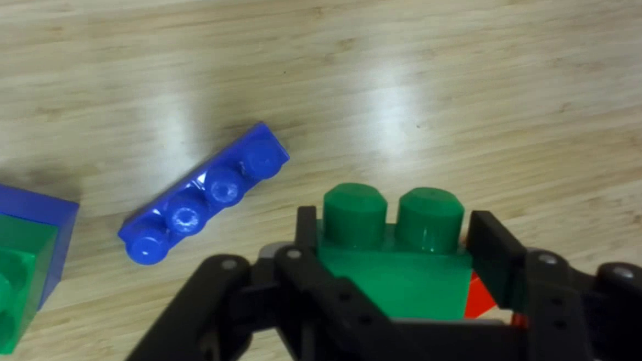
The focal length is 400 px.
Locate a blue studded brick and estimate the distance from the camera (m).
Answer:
[204,196], 0.277 m

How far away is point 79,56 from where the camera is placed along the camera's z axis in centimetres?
26.1

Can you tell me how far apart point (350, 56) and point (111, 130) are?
0.179m

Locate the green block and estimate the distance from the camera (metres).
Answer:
[394,281], 0.165 metres

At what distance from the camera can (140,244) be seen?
26.7 centimetres

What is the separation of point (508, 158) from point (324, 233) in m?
0.268

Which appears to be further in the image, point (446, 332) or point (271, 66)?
point (271, 66)

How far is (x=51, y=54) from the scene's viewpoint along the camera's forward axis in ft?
0.844

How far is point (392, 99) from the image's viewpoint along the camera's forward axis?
0.325 meters

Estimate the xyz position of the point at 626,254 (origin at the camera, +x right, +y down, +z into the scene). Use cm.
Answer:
(35.1, 8.5, 45.8)

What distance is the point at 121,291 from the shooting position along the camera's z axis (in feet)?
1.030

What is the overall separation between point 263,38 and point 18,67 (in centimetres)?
15.5

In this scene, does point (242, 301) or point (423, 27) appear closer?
point (242, 301)

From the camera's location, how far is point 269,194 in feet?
1.056

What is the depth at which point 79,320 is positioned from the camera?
1.026 ft

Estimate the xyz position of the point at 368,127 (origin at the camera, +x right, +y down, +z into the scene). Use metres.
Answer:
(0.039, -0.043, 0.327)

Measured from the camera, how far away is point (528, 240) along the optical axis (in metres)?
0.412

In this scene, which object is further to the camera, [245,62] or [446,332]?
[245,62]

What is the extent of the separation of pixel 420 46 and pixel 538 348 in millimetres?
280
